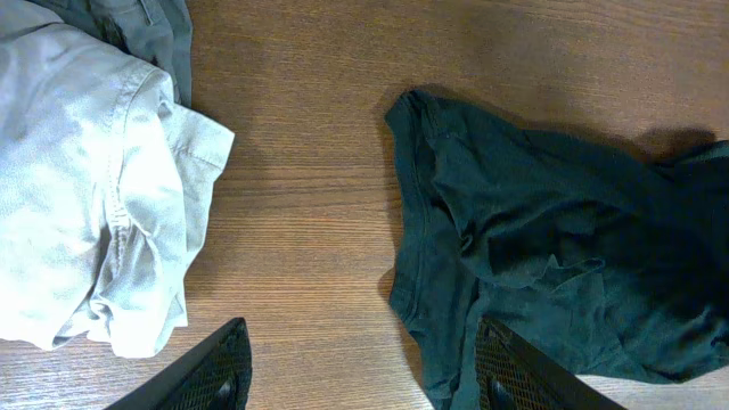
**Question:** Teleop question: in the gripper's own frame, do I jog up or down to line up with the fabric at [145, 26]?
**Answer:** up

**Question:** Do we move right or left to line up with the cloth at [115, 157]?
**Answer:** left

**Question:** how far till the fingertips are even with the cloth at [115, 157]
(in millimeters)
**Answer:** approximately 111 mm

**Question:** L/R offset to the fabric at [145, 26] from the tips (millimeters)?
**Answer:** left by 128 mm

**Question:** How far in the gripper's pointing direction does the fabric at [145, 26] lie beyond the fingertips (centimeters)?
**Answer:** approximately 16.6 cm

